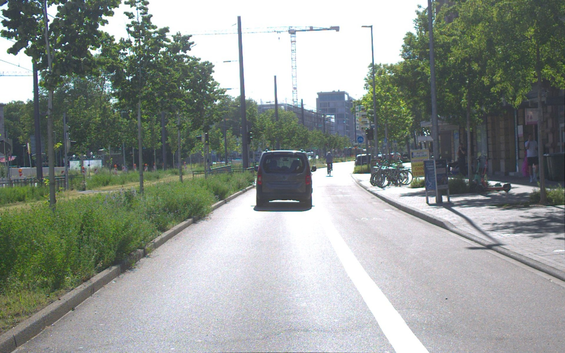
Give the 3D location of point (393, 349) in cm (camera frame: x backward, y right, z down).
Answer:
(-809, 91, 141)

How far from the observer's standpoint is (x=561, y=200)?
1006 inches

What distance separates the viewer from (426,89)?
139 feet

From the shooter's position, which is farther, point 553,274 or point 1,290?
point 553,274

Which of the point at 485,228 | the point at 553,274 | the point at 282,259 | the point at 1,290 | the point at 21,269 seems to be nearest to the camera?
the point at 1,290

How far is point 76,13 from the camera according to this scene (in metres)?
14.9

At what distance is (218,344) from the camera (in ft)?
27.4

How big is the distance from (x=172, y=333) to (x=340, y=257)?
684 centimetres

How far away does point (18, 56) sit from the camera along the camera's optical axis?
15329mm

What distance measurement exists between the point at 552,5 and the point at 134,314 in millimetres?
17295

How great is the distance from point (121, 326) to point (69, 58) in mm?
7164

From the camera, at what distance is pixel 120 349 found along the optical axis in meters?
8.27

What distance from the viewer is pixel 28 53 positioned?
15.6 metres

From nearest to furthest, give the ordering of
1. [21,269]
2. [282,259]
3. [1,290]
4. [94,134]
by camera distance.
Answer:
1. [1,290]
2. [21,269]
3. [282,259]
4. [94,134]

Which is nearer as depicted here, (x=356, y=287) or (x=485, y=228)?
(x=356, y=287)

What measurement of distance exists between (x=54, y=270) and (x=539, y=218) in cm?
1211

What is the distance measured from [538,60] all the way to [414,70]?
1677 centimetres

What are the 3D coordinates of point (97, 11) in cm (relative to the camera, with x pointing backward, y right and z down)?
(-1492, -271, -238)

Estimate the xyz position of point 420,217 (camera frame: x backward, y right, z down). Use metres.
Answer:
(-25.07, 3.48, 1.11)

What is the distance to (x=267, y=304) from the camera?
10674 mm

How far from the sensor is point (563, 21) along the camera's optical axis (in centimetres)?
2382

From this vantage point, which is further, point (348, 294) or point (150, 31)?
point (150, 31)

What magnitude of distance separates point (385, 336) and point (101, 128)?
202 ft
